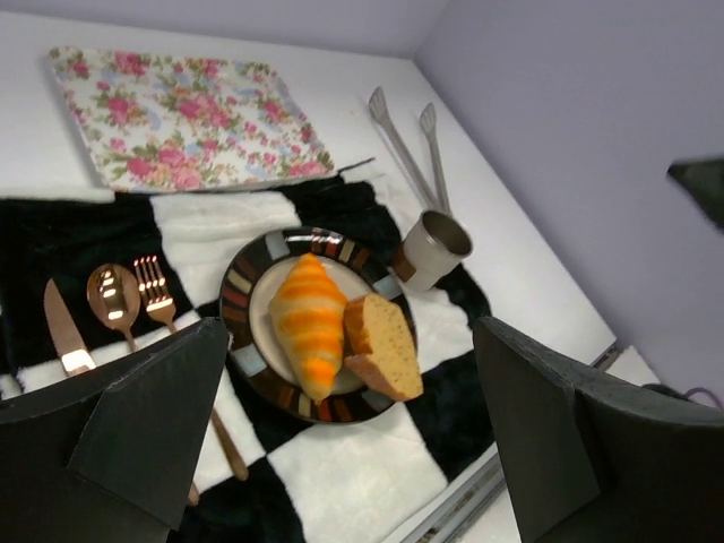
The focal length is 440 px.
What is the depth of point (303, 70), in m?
0.72
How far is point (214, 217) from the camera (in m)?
0.46
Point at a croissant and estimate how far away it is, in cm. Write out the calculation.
Location: (308, 321)
Endpoints: (280, 344), (344, 314)
Span in the image = sqrt((344 - 280)**2 + (344 - 314)**2) = 71 px
Real span ~ 6.7 cm
Depth = focal length * real span / span in the image = 440 * 6.7 / 71 = 41.5 cm
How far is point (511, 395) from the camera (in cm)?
11.2
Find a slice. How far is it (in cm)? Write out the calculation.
Location: (386, 346)
Endpoints: (367, 295), (388, 396)
Span in the image = sqrt((388 - 367)**2 + (396 - 295)**2) = 103 px
Real span ~ 9.9 cm
Depth = focal length * real span / span in the image = 440 * 9.9 / 103 = 42.3 cm
